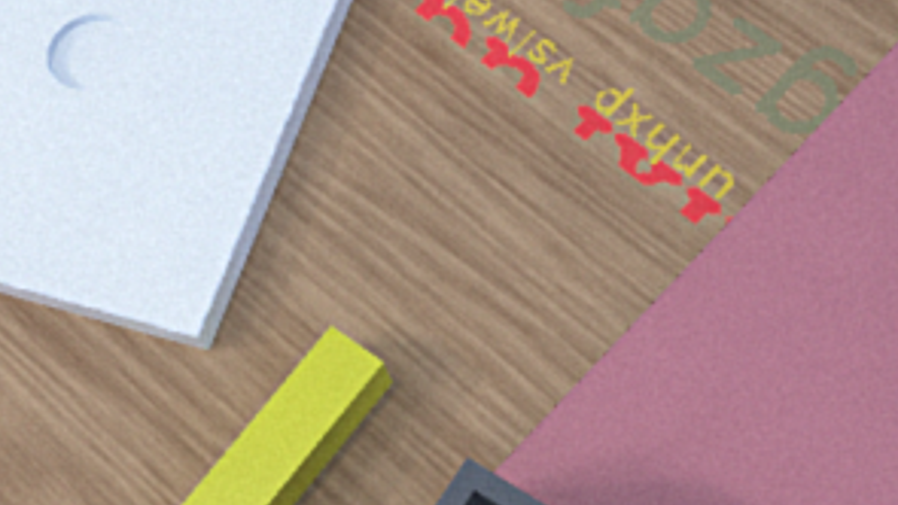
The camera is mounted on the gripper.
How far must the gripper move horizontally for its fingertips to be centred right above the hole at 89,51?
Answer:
21.2 cm
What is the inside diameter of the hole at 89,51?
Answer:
2.4 cm
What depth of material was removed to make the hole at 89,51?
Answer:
0.3 cm
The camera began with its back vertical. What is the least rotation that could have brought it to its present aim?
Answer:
64 degrees
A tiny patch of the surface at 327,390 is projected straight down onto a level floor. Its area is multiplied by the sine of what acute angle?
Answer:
90 degrees
